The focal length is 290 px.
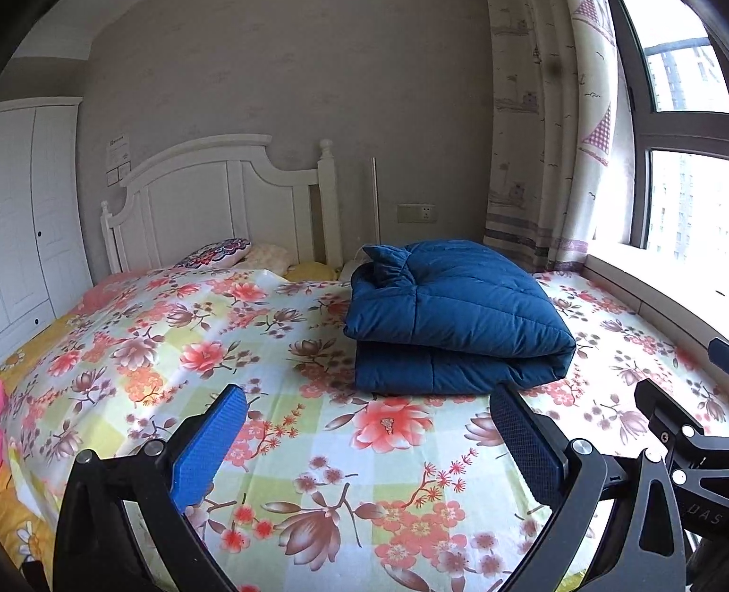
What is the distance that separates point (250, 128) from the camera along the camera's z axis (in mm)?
1078

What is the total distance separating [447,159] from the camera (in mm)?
1115

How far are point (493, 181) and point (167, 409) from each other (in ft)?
3.651

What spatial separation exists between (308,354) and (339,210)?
3.112 ft

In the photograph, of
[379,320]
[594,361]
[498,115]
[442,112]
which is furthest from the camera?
[442,112]

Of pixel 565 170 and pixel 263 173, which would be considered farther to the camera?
pixel 263 173

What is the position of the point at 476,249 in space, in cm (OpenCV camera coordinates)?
(16.1, -6.8, 39.9)

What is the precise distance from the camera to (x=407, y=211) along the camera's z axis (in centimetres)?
121.1

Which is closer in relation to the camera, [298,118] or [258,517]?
[258,517]

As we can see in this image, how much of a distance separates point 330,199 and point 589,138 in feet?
3.193

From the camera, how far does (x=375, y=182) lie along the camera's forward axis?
1145 millimetres

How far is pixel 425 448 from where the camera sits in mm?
230

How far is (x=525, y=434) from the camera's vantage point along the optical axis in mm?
75

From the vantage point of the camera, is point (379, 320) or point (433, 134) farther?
point (433, 134)

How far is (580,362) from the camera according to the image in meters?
0.309

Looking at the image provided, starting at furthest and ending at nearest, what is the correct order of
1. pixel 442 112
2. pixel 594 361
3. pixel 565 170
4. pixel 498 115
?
1. pixel 442 112
2. pixel 498 115
3. pixel 565 170
4. pixel 594 361

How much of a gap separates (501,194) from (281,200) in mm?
882

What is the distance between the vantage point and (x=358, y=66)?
97.5 centimetres

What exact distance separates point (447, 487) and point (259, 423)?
0.188 meters

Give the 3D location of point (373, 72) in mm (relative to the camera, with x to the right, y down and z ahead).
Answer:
(35, -962, 984)

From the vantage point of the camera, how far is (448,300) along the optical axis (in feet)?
0.866

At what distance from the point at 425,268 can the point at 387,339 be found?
0.364ft

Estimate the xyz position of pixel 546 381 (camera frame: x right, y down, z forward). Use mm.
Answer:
(202, 93, 268)
